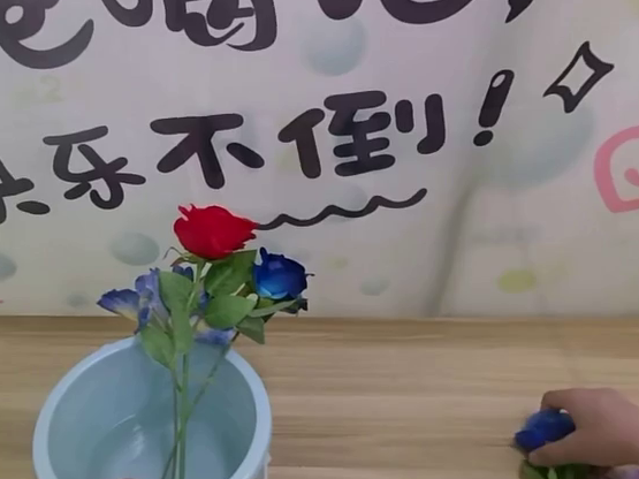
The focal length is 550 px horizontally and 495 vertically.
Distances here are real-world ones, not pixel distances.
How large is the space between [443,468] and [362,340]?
0.624ft

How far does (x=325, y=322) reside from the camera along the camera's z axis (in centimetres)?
76.2

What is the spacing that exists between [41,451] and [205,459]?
0.192m

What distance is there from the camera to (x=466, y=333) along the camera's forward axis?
75.9 cm

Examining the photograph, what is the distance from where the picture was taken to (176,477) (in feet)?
1.639

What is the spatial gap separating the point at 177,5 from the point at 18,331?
55.8cm

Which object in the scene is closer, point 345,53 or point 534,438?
point 345,53

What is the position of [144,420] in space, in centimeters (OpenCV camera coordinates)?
(-17.3, 19.8, 53.6)

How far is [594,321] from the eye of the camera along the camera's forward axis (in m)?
0.805

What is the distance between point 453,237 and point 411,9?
30.8 centimetres

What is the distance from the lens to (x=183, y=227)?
48.4cm

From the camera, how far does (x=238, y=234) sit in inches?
19.34

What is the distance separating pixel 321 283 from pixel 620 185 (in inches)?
13.76

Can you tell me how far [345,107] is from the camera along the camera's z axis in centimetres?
51.1

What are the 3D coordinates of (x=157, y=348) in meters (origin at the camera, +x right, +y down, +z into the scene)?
(-0.148, 0.110, 0.492)

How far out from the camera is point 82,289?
68.5 cm

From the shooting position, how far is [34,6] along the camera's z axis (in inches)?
16.27

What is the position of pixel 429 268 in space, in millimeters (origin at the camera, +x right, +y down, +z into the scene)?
(132, 38, 705)

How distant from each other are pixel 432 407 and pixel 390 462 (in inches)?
3.54
